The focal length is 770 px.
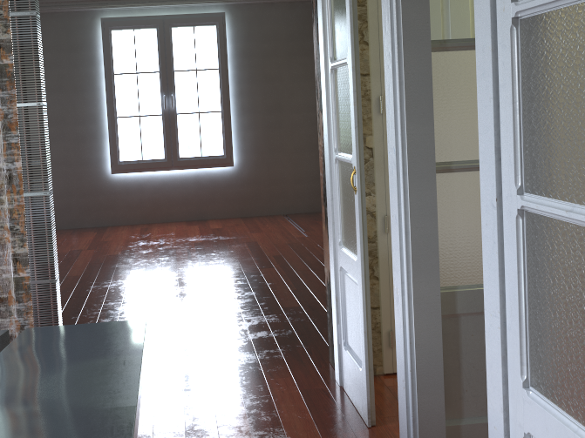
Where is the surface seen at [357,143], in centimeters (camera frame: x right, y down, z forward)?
(27, -32, 328)

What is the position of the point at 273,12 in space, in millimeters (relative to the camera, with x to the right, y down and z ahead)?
(-246, -2685, 9889)

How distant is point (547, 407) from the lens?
1.76 meters

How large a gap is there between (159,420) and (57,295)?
75 centimetres

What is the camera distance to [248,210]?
1019 centimetres

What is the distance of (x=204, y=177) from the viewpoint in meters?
10.0

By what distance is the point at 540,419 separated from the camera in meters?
1.79

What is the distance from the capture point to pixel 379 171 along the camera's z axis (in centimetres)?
394

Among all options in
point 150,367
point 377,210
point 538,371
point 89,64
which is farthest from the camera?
point 89,64

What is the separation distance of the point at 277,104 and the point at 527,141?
8440mm

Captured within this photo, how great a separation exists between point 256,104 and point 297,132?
66 cm

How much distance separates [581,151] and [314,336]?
3.41 meters

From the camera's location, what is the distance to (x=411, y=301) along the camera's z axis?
2.73 meters

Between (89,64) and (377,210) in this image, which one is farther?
(89,64)

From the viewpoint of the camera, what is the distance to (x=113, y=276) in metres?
6.80

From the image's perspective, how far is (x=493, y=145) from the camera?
187cm

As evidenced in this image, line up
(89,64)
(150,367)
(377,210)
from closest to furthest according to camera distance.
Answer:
(377,210), (150,367), (89,64)

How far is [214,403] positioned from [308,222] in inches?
227

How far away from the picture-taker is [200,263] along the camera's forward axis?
722cm

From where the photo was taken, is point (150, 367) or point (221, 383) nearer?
point (221, 383)

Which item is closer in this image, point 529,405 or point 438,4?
point 529,405

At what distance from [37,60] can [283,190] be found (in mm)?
6996

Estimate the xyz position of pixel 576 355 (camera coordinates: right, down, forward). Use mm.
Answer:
(573, 274, 1633)
